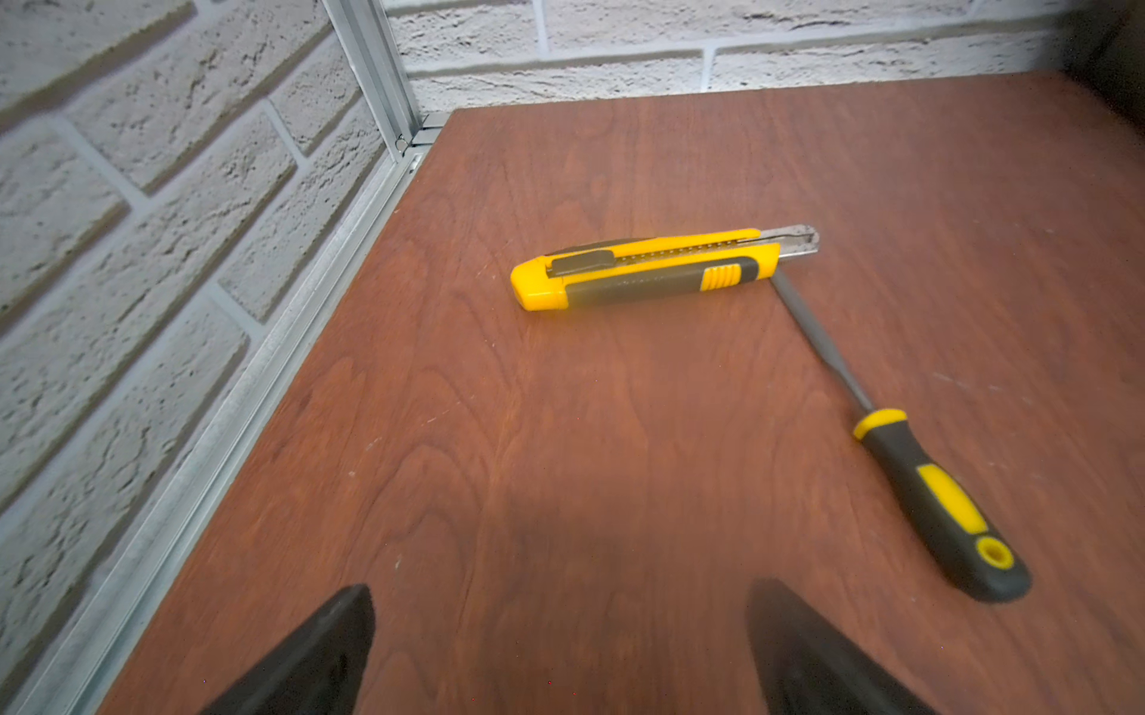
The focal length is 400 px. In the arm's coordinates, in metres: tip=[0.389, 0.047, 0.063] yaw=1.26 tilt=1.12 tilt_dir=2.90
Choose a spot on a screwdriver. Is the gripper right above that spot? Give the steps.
Screwdriver: pixel (980, 564)
Where the gripper would land: (587, 619)
Gap right in the image ≈ 0.119 m
Gap up in the image ≈ 0.010 m
Image right, in the arm's axes = (cos(yaw), sin(yaw)) = (cos(1.26), sin(1.26)) = (0.306, 0.952)
Image up, in the arm's axes = (-sin(yaw), cos(yaw)) = (-0.952, 0.306)
Move = gap right · image right + gap up · image up = 0.119 · (0.306, 0.952) + 0.010 · (-0.952, 0.306) = (0.027, 0.116) m
Goal = tip + move = (0.389, 0.047) + (0.027, 0.116) = (0.416, 0.163) m
Distance to move = √(0.027² + 0.116²) = 0.119 m
Lined up (within 0.02 m)? 0.119 ≥ 0.02, so no
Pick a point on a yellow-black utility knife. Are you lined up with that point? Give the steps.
Yellow-black utility knife: pixel (610, 271)
Where the gripper would land: (587, 619)
Gap right in the image ≈ 0.019 m
Gap up in the image ≈ 0.145 m
Image right, in the arm's axes = (cos(yaw), sin(yaw)) = (cos(1.26), sin(1.26)) = (0.306, 0.952)
Image up, in the arm's axes = (-sin(yaw), cos(yaw)) = (-0.952, 0.306)
Move = gap right · image right + gap up · image up = 0.019 · (0.306, 0.952) + 0.145 · (-0.952, 0.306) = (-0.132, 0.062) m
Goal = tip + move = (0.389, 0.047) + (-0.132, 0.062) = (0.257, 0.109) m
Distance to move = √((-0.132)² + 0.062²) = 0.146 m
Lined up (within 0.02 m)? 0.146 ≥ 0.02, so no
